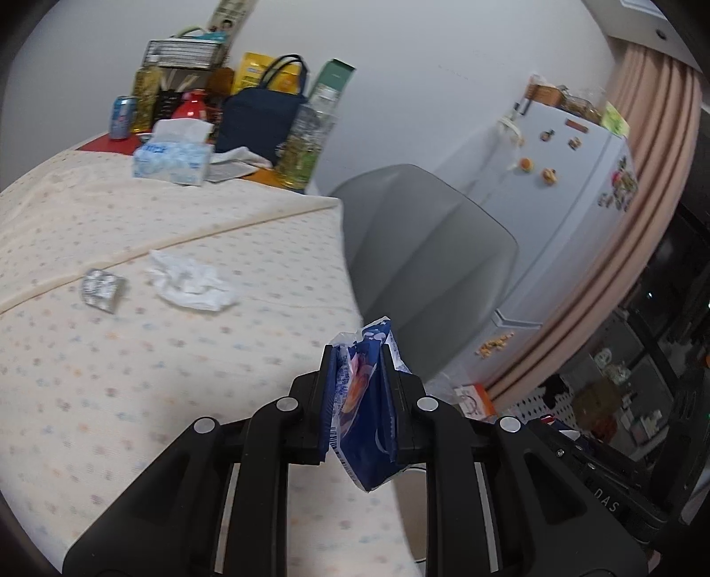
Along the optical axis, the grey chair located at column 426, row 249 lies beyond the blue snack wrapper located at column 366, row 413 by 50cm.
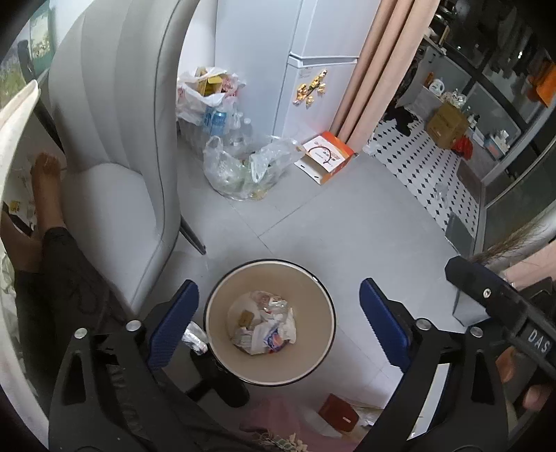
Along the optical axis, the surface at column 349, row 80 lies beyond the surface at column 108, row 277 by 54cm.
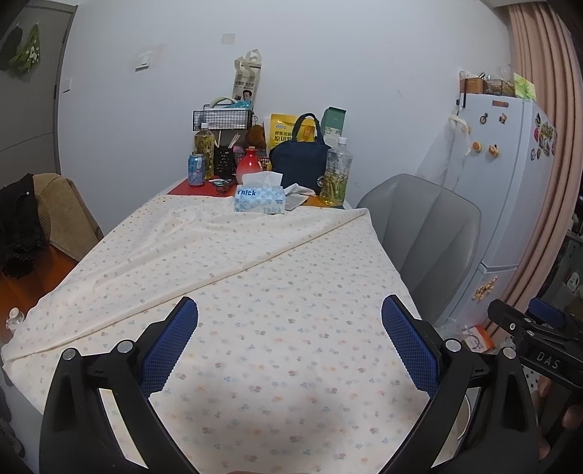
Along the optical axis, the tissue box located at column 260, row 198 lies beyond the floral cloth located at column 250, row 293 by 24cm.
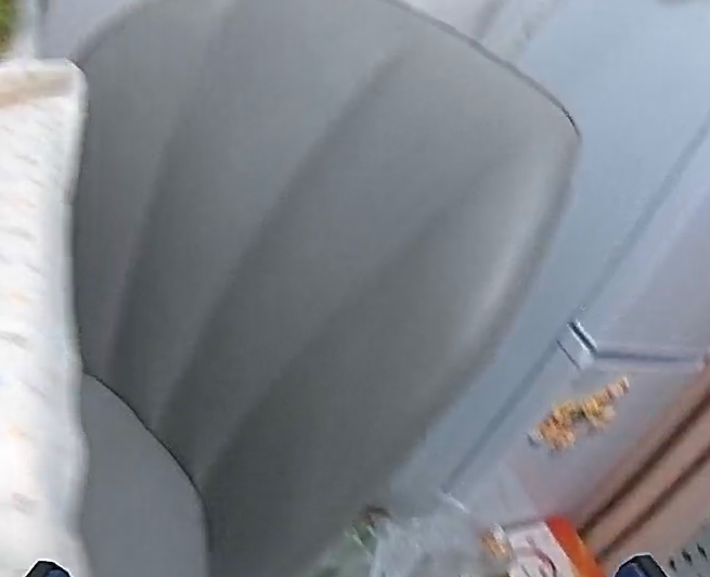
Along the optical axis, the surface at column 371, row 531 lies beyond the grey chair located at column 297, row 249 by 44cm.
